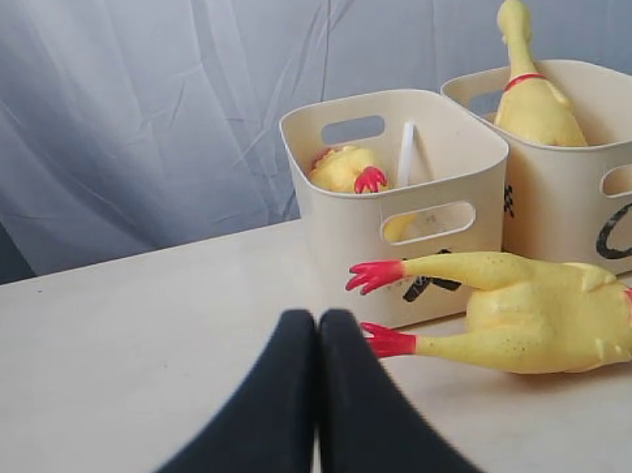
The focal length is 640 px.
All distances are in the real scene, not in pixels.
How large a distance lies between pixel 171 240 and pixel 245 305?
39.4 cm

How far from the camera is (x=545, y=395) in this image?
0.494 metres

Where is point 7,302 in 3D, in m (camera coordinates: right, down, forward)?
(-0.331, 0.070, 0.701)

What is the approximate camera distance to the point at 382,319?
22.37 inches

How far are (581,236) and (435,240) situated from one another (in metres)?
0.134

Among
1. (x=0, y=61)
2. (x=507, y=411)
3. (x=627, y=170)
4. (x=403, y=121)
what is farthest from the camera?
(x=0, y=61)

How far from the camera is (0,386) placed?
58.3cm

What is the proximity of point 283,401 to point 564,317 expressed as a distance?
446 millimetres

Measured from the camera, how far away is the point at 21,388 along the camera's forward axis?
576mm

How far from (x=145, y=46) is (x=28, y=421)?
1.546 feet

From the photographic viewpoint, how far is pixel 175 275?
2.320 feet

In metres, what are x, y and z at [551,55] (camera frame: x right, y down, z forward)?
(0.340, -0.261, 0.915)

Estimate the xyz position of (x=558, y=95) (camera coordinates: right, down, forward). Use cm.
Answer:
(24.8, -14.4, 65.2)

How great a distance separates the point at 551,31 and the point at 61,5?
657 mm

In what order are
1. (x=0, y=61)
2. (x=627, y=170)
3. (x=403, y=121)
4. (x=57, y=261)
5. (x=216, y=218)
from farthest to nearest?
(x=57, y=261) > (x=216, y=218) > (x=0, y=61) > (x=403, y=121) > (x=627, y=170)

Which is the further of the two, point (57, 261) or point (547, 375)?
point (57, 261)

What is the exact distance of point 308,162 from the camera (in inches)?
28.16

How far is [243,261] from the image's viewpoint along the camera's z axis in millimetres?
717

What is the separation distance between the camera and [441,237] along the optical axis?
0.528 meters

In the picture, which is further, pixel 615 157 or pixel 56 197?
pixel 56 197

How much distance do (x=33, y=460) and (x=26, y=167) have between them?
54.8 cm

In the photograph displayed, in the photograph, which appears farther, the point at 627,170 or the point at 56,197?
the point at 56,197

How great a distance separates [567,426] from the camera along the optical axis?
0.468 meters
